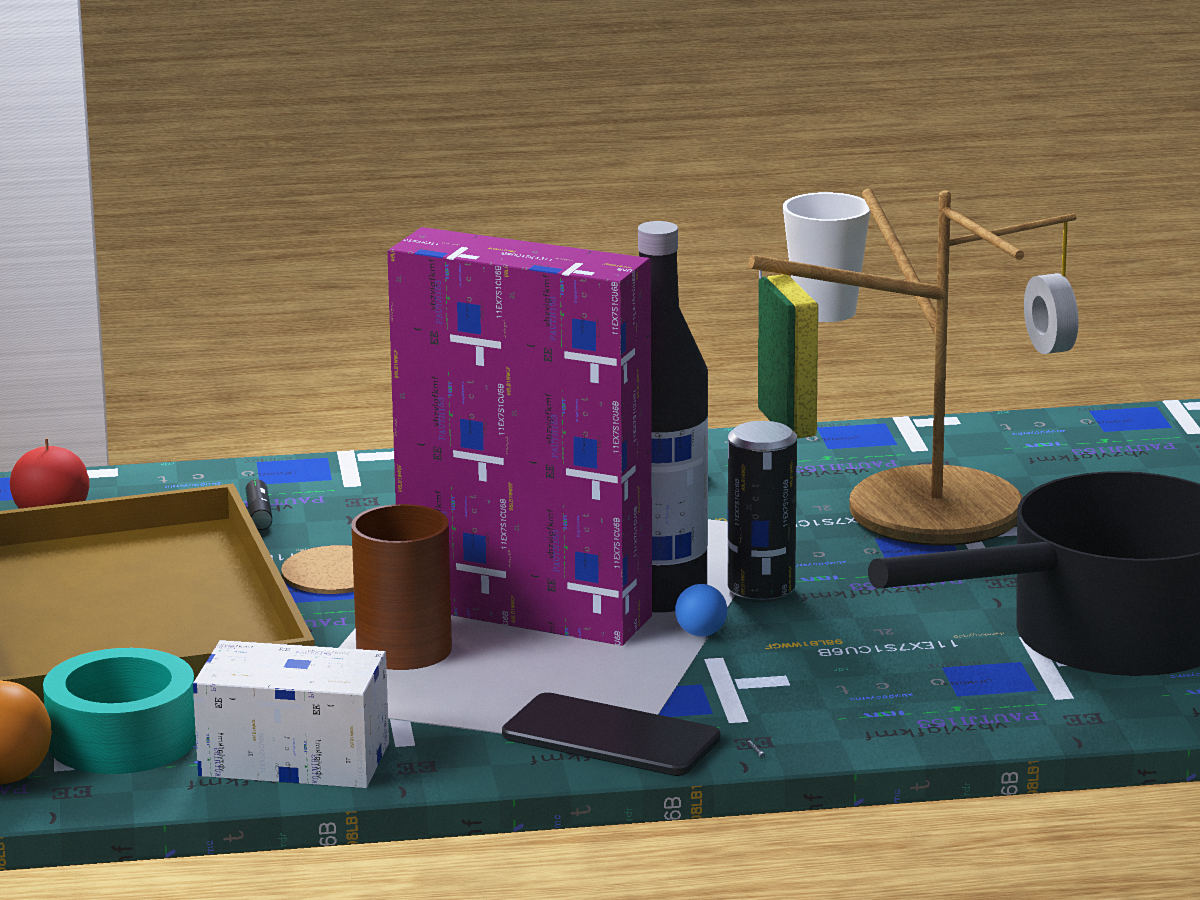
Between pixel 710,413 and the phone at pixel 611,733, which is nearer the lens? the phone at pixel 611,733
camera to the sponge at pixel 787,354 longer than camera to pixel 1166,388? no
How much distance lies between pixel 580,347 and the phone at pixel 611,733, point to point? approximately 0.9 ft
What's the depth to pixel 103,414? approximately 15.0 ft
